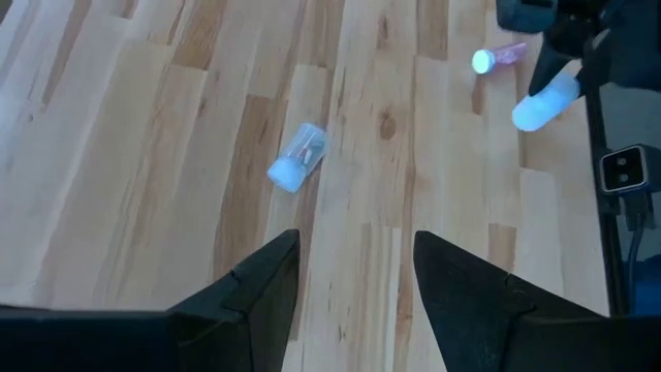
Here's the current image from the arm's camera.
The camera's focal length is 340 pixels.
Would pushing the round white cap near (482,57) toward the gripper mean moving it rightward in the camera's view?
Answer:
No
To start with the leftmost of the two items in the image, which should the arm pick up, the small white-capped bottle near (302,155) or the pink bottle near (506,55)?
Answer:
The small white-capped bottle
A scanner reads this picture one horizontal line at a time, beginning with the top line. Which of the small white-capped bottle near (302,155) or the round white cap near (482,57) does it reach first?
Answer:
The round white cap
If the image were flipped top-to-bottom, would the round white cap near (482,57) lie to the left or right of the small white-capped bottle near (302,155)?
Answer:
Right
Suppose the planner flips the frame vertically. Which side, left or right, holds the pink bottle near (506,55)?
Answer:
Right
